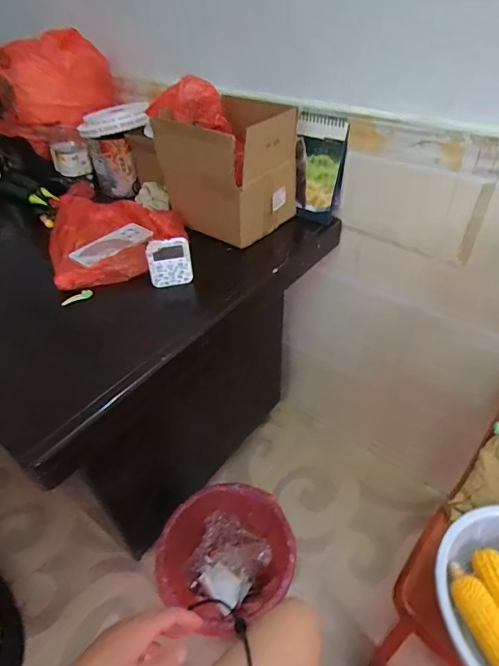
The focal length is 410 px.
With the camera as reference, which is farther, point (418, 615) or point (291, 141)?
point (291, 141)

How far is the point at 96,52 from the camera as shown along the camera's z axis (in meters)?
1.051

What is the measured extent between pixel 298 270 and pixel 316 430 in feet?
1.992

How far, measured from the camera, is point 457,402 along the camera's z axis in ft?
3.376

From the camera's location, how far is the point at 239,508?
3.094 feet

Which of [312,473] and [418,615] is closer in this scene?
[418,615]

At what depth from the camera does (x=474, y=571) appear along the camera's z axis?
633mm

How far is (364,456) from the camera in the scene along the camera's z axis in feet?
3.862

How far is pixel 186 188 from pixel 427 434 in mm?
865

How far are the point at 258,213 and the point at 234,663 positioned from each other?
71.5 cm

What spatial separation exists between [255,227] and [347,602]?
96.3cm

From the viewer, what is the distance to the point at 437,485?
1.058 meters

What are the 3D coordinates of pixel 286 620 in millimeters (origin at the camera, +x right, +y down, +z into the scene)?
(49, 383, 544)

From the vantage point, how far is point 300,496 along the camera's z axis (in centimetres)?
119.6

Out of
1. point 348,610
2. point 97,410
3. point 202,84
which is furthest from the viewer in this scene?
point 348,610

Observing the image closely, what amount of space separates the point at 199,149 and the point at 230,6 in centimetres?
84.7

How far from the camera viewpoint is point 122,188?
1.019 meters

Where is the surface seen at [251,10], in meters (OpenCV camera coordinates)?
(0.006, -1.019, 1.289)

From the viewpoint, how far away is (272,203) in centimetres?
82.7

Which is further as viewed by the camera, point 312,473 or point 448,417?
point 312,473

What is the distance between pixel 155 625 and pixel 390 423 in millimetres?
895

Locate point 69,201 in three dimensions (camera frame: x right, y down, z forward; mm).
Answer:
(-389, -284, 880)

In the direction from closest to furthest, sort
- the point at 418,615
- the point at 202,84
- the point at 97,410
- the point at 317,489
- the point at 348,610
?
the point at 97,410 < the point at 418,615 < the point at 202,84 < the point at 348,610 < the point at 317,489
